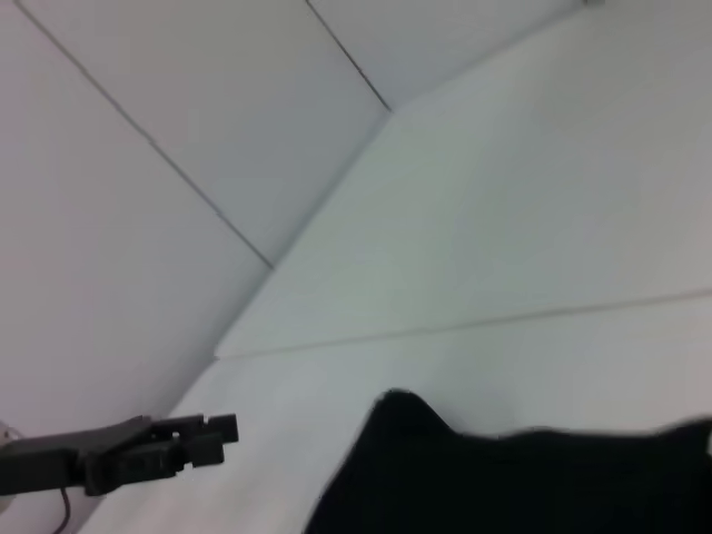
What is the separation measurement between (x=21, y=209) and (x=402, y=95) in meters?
0.625

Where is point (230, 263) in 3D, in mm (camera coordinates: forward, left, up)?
(977, 191, 10)

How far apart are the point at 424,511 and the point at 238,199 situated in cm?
69.7

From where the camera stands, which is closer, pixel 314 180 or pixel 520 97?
pixel 520 97

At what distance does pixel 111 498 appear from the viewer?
0.767m

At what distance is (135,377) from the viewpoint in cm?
88.3

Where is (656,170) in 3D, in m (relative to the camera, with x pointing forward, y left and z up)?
(0.527, -0.228, 0.077)

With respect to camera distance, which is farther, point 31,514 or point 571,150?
point 31,514

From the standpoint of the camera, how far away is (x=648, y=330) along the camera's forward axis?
16.34 inches

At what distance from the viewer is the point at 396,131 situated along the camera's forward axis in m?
1.052

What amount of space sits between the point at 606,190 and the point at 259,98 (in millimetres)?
622

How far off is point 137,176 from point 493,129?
0.468 m

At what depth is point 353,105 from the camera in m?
1.140

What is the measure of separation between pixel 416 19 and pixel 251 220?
0.396 m

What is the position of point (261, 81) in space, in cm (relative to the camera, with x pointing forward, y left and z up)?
(102.9, 15.3, 28.6)

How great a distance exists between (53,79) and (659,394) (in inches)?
30.81

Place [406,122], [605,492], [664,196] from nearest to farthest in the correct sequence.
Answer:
1. [605,492]
2. [664,196]
3. [406,122]

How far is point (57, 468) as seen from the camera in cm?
43.2

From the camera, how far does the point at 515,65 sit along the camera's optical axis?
2.965ft

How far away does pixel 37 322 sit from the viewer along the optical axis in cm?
81.8

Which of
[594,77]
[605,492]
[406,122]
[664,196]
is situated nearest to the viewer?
[605,492]

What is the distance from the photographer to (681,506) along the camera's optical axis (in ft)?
0.988
